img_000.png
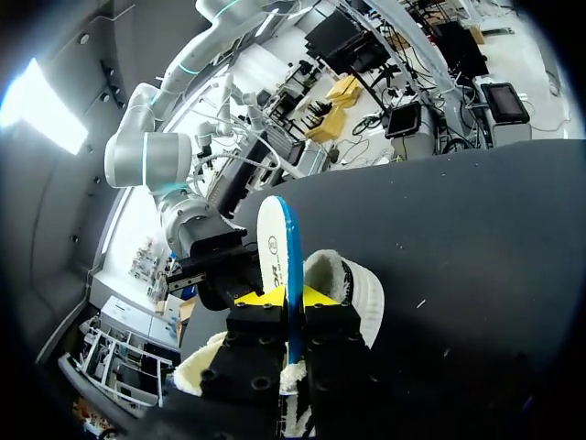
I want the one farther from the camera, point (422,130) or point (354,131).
point (354,131)
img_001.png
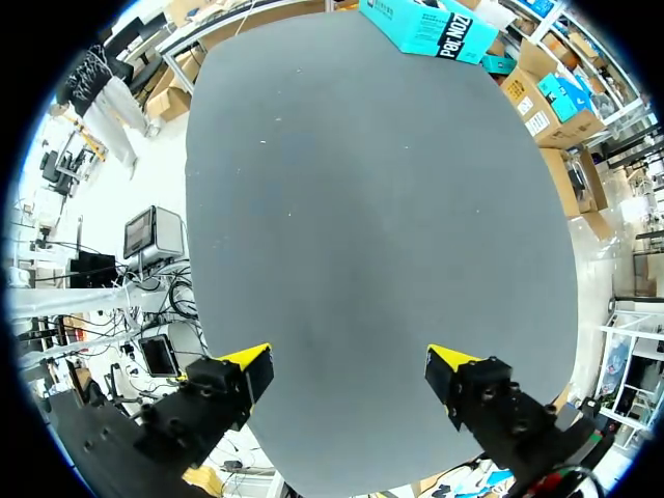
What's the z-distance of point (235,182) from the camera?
26.3 cm
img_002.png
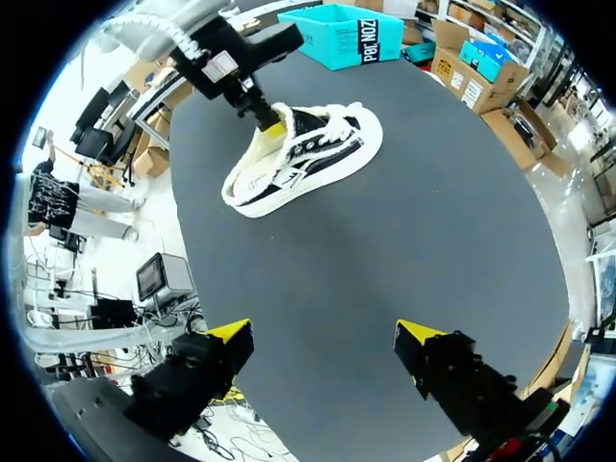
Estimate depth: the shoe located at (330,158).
25.1 cm
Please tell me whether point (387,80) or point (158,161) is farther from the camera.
point (158,161)
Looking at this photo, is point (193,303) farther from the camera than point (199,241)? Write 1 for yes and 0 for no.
1
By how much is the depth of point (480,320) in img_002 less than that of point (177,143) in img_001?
78.9 cm
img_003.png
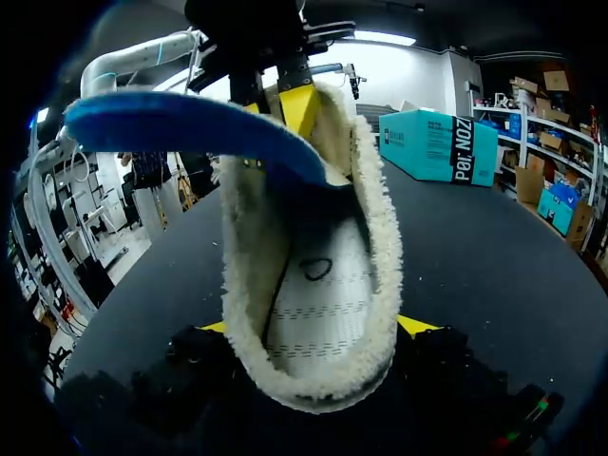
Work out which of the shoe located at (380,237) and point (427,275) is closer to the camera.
the shoe located at (380,237)
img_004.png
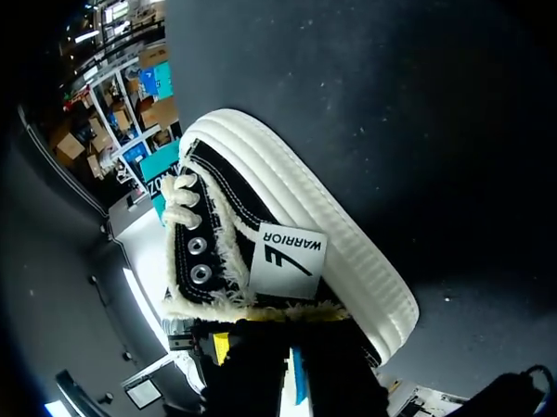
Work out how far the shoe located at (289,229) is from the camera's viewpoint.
10.2 cm
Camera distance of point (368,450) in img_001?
24.5 cm
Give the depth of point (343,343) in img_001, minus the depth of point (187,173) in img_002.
-9.2 cm
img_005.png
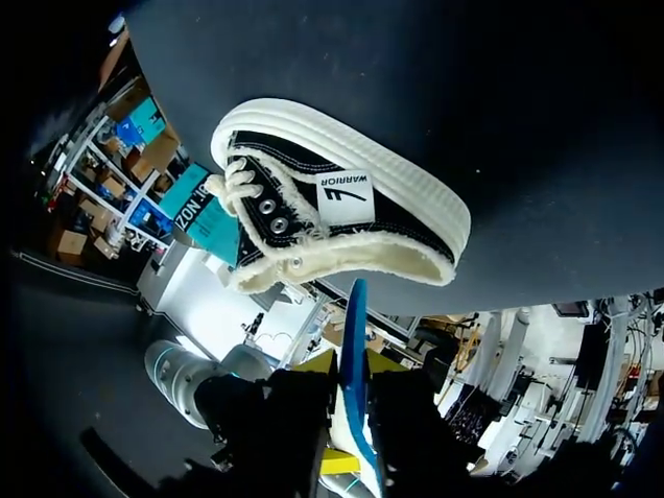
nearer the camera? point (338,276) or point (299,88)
point (299,88)
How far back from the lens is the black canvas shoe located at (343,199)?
13.3 cm
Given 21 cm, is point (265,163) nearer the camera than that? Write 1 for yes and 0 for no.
1
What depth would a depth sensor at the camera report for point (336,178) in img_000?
27.8 cm
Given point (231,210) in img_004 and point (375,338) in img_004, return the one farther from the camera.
point (231,210) in img_004
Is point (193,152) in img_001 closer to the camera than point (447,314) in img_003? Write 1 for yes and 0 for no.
0
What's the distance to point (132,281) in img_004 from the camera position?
234.6 cm
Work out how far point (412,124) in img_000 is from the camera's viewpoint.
74.3 cm
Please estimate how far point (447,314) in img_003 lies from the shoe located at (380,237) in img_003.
8.2 cm
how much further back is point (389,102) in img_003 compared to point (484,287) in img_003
233.2 cm
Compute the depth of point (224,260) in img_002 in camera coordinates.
29.1 cm
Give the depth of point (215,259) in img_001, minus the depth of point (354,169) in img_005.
12.1 cm
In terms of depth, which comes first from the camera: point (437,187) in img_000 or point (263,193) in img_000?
point (437,187) in img_000
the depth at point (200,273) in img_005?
311.0 cm
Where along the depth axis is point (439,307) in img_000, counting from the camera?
9.5 cm
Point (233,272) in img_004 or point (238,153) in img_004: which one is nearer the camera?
point (233,272) in img_004
